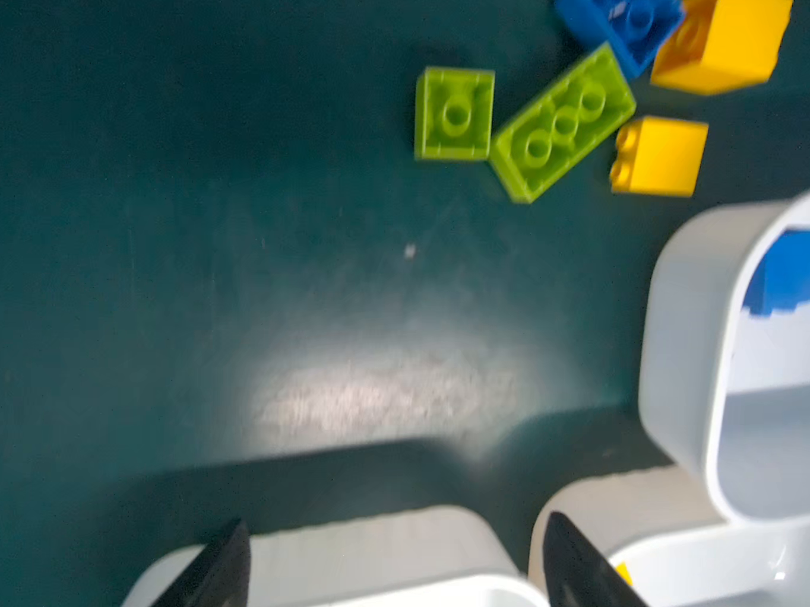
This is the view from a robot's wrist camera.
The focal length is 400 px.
Prompt: Shove the small green brick at pixel (x=456, y=94) away from the yellow brick at pixel (x=721, y=54): does it go left or right in this picture?
Response: left

Prompt: If the column index for the yellow brick at pixel (x=721, y=54) were accidentally copied from the small green brick at pixel (x=456, y=94), would it be too small or too large, with columns numbered left to right?
Response: too small

